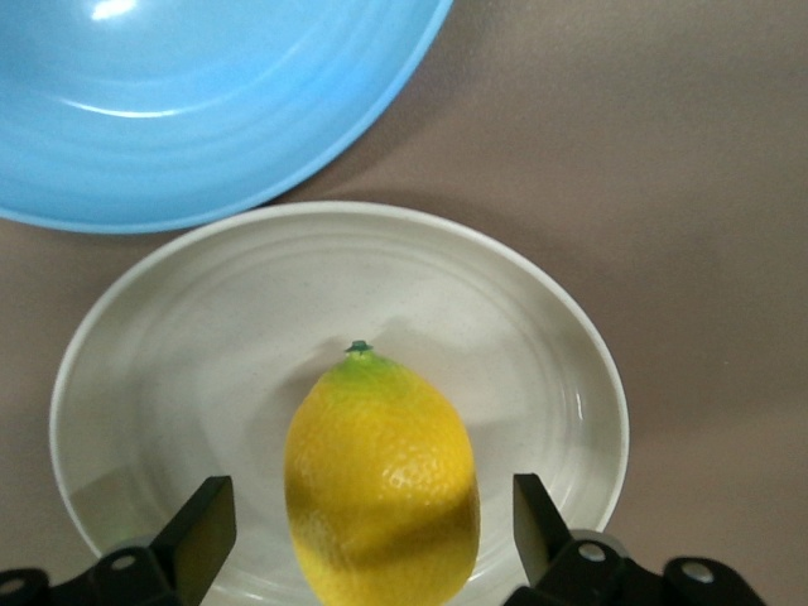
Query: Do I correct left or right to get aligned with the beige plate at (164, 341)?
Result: Left
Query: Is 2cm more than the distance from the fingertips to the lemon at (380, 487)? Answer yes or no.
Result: No
